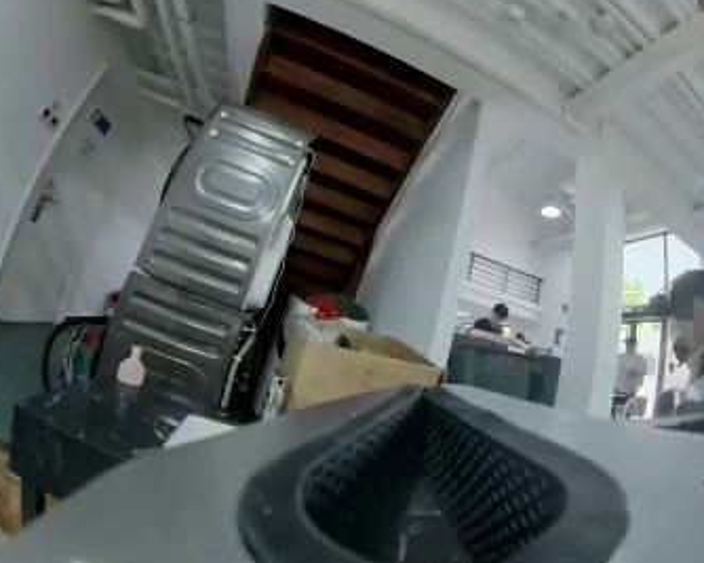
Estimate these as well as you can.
Tell me the distance from the camera to the point at <157, 437>. I need it in m.
=> I'd estimate 0.65m.
What is the distance between the point at <551, 173> and the point at <157, 243>, measured point to point in m?
=> 3.09m
Give me the depth of the point at <348, 235>. I need it in m.
=> Depth: 2.84m.
Who's closer to the camera, the point at <350, 150> or the point at <551, 173>?
=> The point at <350, 150> is the nearer one.
Please tell me the depth of the point at <475, 163> as seen from the camera. I need it in m.
=> I'd estimate 1.54m.
